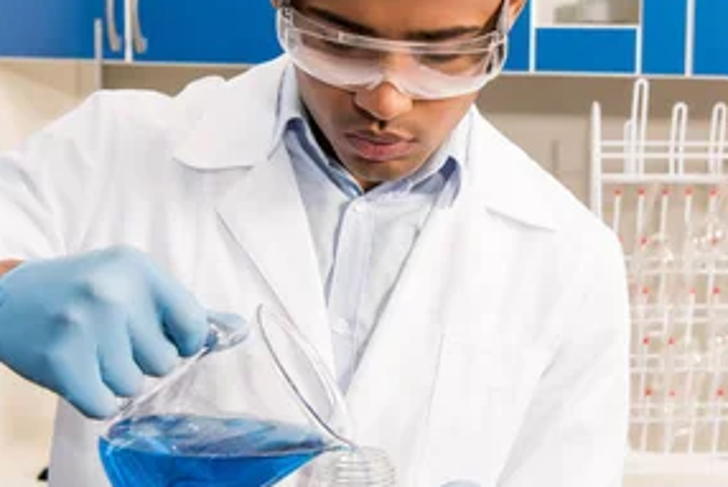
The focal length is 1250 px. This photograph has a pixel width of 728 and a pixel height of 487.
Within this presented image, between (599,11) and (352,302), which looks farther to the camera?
(599,11)

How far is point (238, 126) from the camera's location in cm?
139

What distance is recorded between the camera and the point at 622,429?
1.37m

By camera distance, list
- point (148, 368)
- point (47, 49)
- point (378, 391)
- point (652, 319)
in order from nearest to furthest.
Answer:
1. point (148, 368)
2. point (378, 391)
3. point (652, 319)
4. point (47, 49)

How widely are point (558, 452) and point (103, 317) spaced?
56 centimetres

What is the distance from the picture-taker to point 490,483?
53.2 inches

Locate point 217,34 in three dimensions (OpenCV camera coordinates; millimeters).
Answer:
(-276, -397, 2396)

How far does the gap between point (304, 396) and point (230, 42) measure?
4.91 feet

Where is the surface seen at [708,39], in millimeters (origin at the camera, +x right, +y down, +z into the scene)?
(592, -350, 2099)

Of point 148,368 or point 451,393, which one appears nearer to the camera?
point 148,368

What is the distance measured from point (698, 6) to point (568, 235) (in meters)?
0.88

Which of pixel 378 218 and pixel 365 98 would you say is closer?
pixel 365 98

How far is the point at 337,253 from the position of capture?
4.40ft

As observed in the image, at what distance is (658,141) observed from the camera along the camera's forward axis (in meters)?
2.44

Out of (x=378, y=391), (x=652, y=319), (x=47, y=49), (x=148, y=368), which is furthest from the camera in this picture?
(x=47, y=49)

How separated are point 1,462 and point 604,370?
1.59 metres

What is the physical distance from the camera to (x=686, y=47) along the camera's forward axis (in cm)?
211

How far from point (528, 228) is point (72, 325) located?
0.56 meters

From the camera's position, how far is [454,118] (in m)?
1.17

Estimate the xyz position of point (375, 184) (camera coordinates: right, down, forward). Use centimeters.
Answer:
(1, -6, 135)

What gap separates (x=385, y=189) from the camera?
135 cm

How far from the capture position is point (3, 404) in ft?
8.80

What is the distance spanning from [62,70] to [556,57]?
1.22 m
